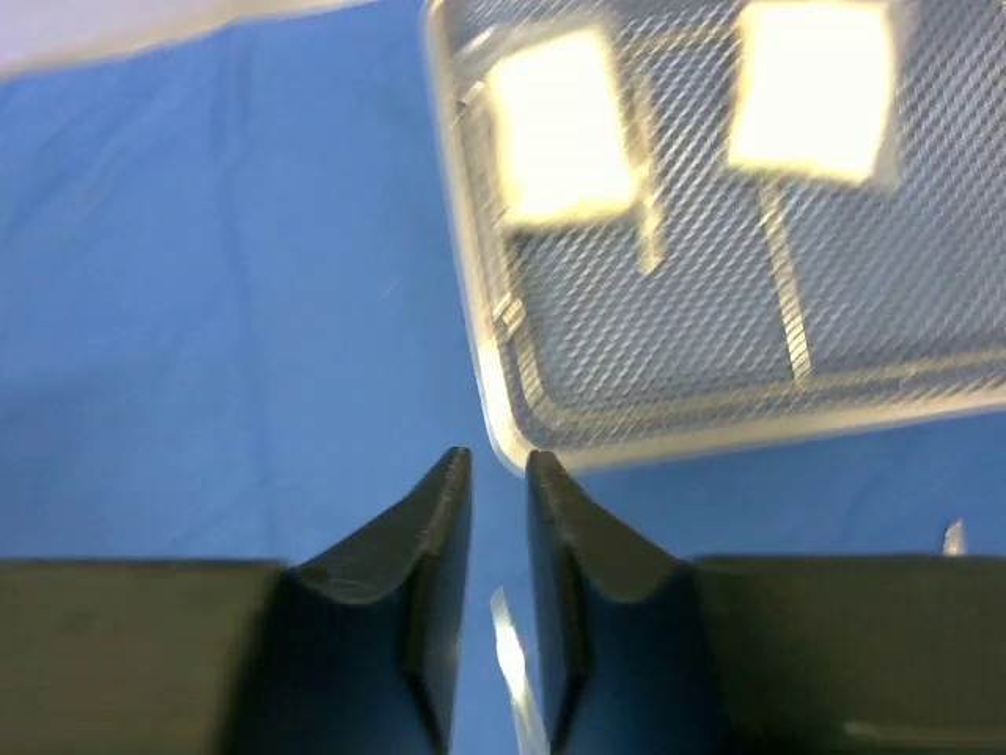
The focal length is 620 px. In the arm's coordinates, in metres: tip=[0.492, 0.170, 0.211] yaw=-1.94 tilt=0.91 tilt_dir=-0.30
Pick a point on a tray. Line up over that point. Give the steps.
Tray: at (802, 307)
Where the gripper would land: (526, 423)
Offset right in the image ≈ 0.148 m
Offset up in the image ≈ 0.063 m
Image right, in the arm's axes = (cos(yaw), sin(yaw)) = (cos(-1.94), sin(-1.94)) = (-0.361, -0.933)
Image up, in the arm's axes = (-sin(yaw), cos(yaw)) = (0.933, -0.361)
Move = offset right × image right + offset up × image up = 0.148 × (-0.361, -0.933) + 0.063 × (0.933, -0.361) = (0.005, -0.161) m
Target = tip + move = (0.492, 0.170) + (0.005, -0.161) = (0.497, 0.009) m
Distance to move = √(0.005² + (-0.161)²) = 0.161 m
Lined up to begin with (within 0.02 m)? 0.161 ≥ 0.02, so no
